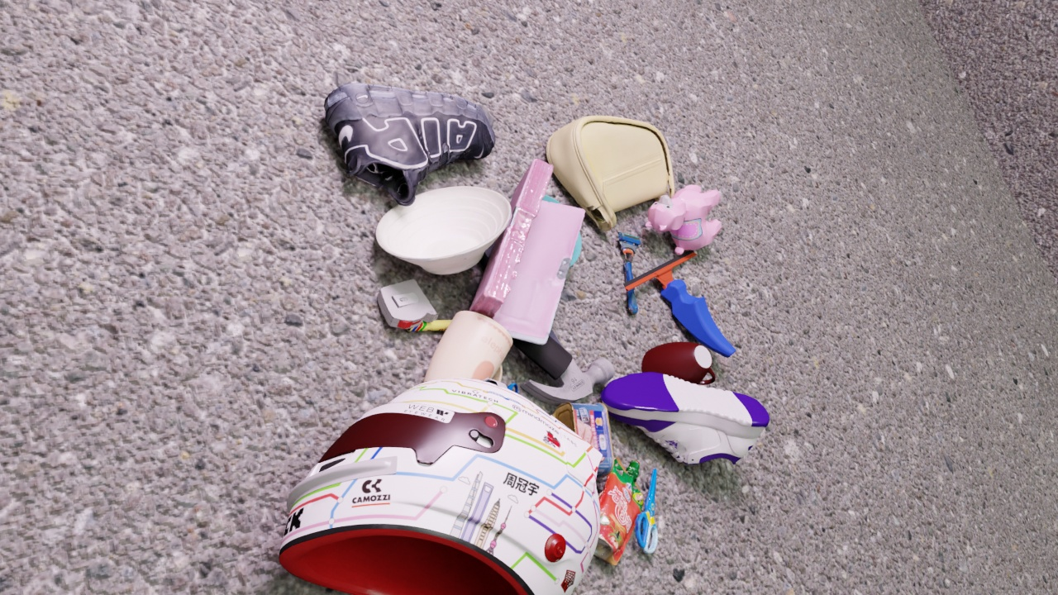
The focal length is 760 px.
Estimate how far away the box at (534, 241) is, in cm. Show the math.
Edge pixels: (553, 167), (495, 320)
True size across the line of sight ≈ 21.8 cm
Size in pixels = √((553 − 495)² + (320 − 167)²) = 164 px
Depth = focal length × true size / size in pixels = 760 × 21.8 / 164 = 101.0 cm
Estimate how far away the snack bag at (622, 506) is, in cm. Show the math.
Edge pixels: (636, 461), (599, 558)
True size across the line of sight ≈ 14.0 cm
Size in pixels = √((636 − 599)² + (558 − 461)²) = 104 px
Depth = focal length × true size / size in pixels = 760 × 14.0 / 104 = 102.3 cm
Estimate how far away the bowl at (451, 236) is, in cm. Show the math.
Edge pixels: (375, 237), (510, 218)
True size across the line of sight ≈ 17.8 cm
Size in pixels = √((510 − 375)² + (237 − 218)²) = 136 px
Depth = focal length × true size / size in pixels = 760 × 17.8 / 136 = 99.5 cm
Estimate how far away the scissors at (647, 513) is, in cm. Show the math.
Edge pixels: (652, 470), (652, 554)
True size across the line of sight ≈ 11.7 cm
Size in pixels = 554 − 470 = 84 px
Depth = focal length × true size / size in pixels = 760 × 11.7 / 84 = 105.9 cm
